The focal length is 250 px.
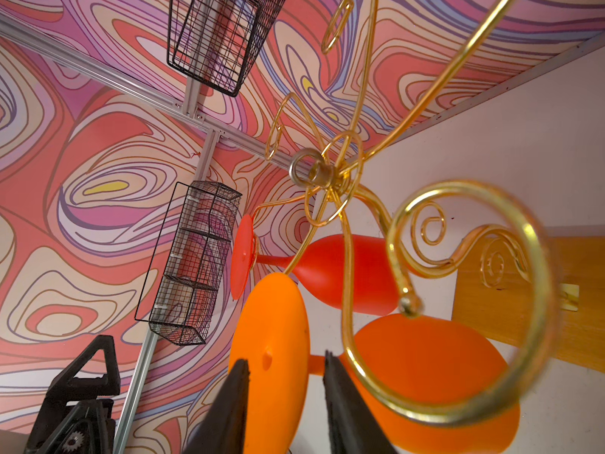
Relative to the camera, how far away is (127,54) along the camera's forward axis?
57.6cm

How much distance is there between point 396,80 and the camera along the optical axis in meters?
0.501

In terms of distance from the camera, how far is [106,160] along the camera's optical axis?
0.624 metres

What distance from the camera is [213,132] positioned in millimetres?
746

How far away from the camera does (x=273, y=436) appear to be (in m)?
0.100

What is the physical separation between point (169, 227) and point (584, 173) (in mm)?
792

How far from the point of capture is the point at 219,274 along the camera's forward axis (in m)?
0.721

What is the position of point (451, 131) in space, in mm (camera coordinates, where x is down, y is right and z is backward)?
(-163, 271, -489)

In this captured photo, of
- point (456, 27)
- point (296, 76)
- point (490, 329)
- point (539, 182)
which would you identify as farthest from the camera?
point (296, 76)

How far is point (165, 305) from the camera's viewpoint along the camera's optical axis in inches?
25.45

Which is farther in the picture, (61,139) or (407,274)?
(61,139)

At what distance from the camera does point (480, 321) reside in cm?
34.6

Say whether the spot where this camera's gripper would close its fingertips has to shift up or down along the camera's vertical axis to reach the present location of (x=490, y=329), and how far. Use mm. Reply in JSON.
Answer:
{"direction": "down", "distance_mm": 68}

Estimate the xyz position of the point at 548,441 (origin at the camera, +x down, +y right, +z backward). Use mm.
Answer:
(205, 251, -281)

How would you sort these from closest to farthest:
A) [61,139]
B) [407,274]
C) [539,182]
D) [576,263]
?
[407,274] < [576,263] < [539,182] < [61,139]

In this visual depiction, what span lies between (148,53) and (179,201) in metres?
0.338

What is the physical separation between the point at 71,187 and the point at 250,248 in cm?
65.1

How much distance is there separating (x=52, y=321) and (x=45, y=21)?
0.639 metres

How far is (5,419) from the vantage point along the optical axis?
0.502 meters

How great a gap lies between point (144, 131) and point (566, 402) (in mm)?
907

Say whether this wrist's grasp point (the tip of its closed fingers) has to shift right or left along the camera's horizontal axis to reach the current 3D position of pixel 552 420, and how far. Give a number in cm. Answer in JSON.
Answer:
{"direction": "right", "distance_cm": 26.3}

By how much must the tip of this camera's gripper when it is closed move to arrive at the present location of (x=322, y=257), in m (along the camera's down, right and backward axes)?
(-0.020, 0.026, -0.174)

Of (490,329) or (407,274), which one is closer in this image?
(407,274)

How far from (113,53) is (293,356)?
2.601 feet

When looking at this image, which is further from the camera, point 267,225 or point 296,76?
point 267,225

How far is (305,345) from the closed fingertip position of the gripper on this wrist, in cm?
1.1

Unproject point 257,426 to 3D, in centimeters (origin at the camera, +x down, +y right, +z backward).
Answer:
(8.2, -2.1, -11.1)
